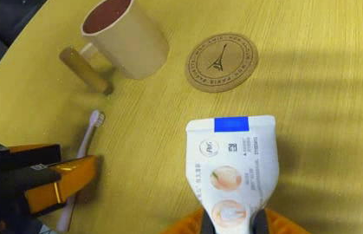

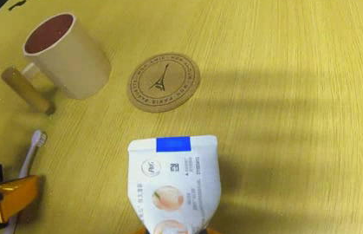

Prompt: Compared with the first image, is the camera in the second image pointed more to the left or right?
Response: right

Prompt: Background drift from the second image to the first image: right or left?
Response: right

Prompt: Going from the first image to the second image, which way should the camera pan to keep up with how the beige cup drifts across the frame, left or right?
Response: left

